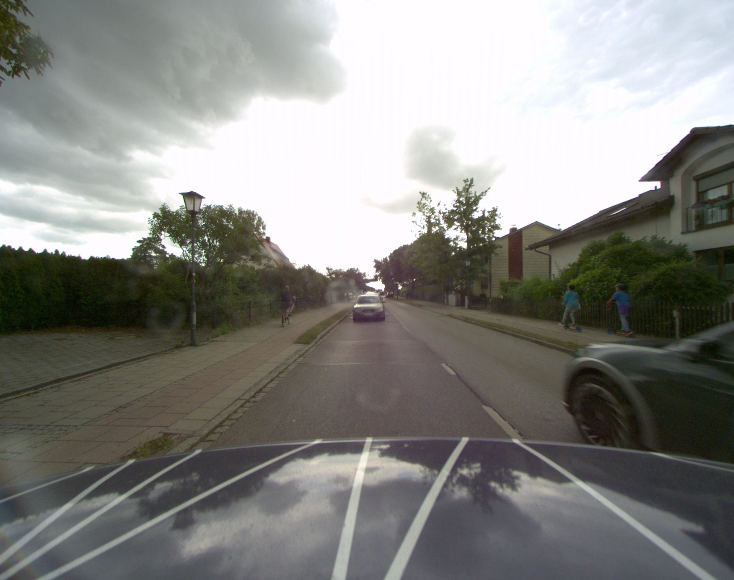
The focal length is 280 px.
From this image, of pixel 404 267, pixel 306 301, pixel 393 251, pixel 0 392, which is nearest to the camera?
pixel 0 392

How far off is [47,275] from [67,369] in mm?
7257

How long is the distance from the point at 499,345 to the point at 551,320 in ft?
18.8

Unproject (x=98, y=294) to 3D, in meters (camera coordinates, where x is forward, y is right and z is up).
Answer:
(10.85, -10.10, -0.17)

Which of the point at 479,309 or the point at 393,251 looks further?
the point at 393,251

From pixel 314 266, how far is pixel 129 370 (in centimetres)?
2249

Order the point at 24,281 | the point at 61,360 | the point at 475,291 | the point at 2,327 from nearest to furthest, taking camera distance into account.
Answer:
the point at 61,360, the point at 2,327, the point at 24,281, the point at 475,291

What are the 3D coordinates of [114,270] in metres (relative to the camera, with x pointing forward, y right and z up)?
(11.09, -9.72, 0.75)

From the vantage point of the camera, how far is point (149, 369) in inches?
238

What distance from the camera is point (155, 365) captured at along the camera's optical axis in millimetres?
6391

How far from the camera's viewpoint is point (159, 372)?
19.3 feet

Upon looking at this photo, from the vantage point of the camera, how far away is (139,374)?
575cm

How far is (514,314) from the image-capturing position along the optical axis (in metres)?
15.8

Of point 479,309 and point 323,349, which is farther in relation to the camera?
point 479,309

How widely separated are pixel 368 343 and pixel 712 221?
13.4 meters

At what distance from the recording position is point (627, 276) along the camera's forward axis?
10.2 metres

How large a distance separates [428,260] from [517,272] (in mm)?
9926

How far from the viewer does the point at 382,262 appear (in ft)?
235

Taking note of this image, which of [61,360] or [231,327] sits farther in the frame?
[231,327]

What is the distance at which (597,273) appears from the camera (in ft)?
33.5

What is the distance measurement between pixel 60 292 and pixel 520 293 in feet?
65.4

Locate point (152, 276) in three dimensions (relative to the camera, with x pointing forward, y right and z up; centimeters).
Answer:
(1112, -829, 51)

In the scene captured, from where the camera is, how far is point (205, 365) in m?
6.40
